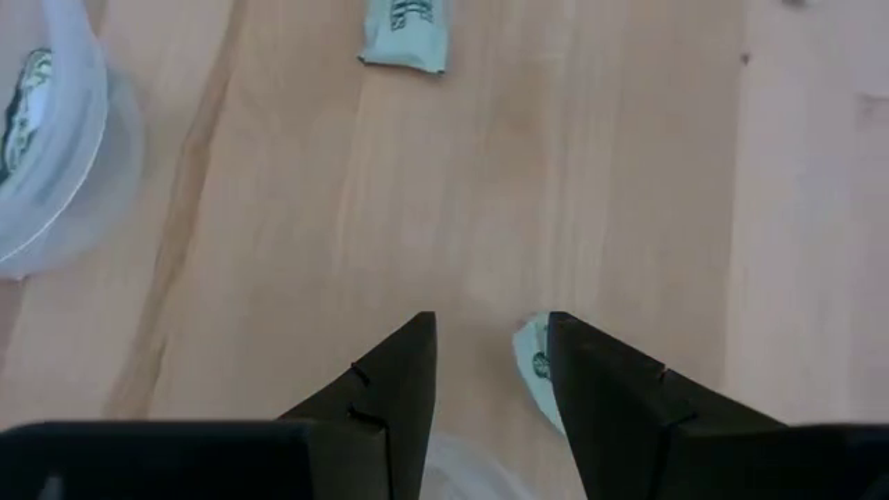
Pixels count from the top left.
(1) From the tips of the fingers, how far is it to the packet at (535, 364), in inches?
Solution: 1.9 inches
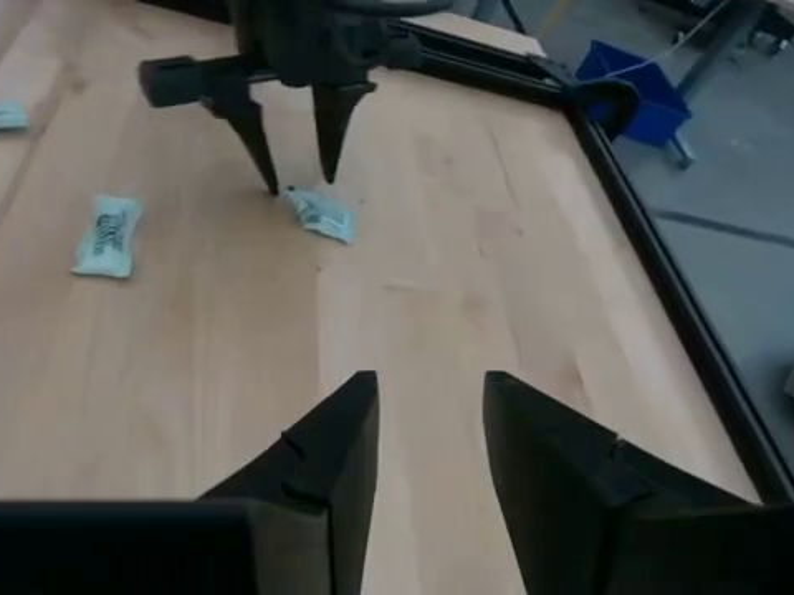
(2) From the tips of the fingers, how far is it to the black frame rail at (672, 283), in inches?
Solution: 16.5 inches
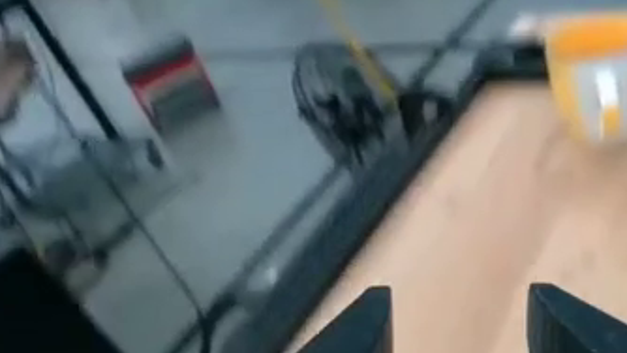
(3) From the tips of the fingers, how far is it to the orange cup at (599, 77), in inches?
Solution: 17.5 inches
